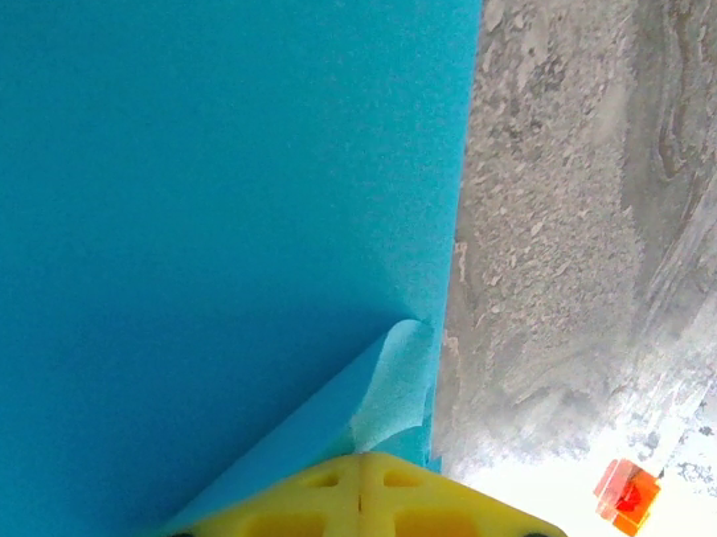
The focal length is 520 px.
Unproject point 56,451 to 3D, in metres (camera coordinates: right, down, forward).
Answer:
(-0.030, 0.018, 0.049)

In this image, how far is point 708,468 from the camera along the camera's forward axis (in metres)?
0.57

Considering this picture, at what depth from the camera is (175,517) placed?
0.209 feet

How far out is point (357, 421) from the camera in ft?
0.27

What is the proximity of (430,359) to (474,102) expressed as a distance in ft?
0.14

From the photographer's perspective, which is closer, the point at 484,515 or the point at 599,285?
the point at 484,515

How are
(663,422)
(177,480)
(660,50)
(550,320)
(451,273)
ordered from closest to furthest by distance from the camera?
1. (177,480)
2. (451,273)
3. (660,50)
4. (550,320)
5. (663,422)

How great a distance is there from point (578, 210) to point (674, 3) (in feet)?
0.14

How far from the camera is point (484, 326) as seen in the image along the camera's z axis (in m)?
0.10

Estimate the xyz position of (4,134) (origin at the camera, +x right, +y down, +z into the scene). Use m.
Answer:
(-0.026, -0.010, 0.037)

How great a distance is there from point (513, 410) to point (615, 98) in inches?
3.17

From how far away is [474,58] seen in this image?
6.8cm

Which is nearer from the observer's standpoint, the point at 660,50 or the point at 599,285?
the point at 660,50

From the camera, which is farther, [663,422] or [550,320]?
[663,422]

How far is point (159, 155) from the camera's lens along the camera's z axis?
0.04m

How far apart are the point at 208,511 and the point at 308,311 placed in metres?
0.03

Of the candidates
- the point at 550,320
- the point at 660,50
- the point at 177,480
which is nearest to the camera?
the point at 177,480

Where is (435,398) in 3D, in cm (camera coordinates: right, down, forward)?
(1.5, 2.6, 10.3)

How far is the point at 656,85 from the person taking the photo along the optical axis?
11.4cm

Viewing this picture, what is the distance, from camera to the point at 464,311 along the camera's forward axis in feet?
0.32

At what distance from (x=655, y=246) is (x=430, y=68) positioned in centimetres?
13.6

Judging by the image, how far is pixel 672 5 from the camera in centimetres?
10.3
